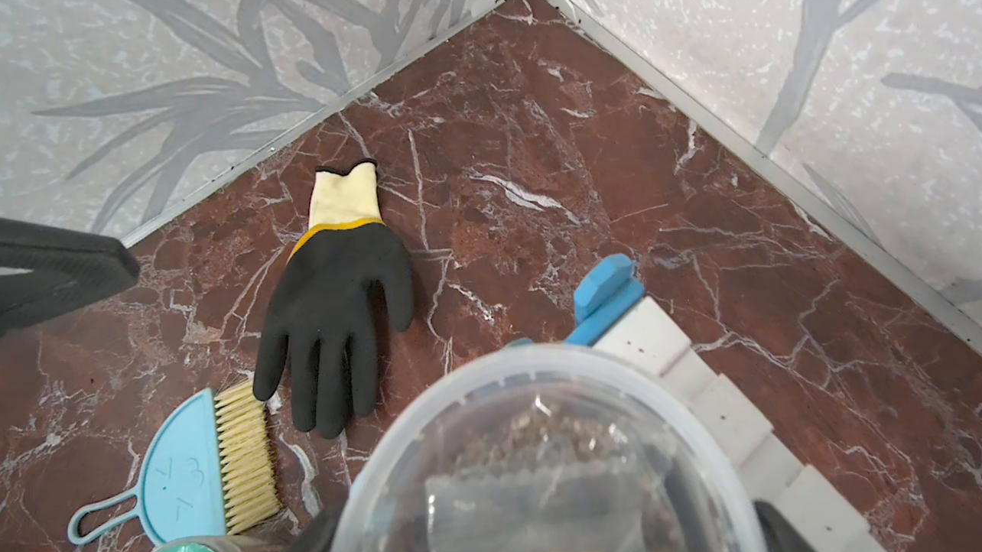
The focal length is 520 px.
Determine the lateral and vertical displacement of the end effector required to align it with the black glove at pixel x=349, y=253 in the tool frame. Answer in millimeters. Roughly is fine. 182 mm left, 143 mm down
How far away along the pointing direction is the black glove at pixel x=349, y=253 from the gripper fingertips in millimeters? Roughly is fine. 349 mm
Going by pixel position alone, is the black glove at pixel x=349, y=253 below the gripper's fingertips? no
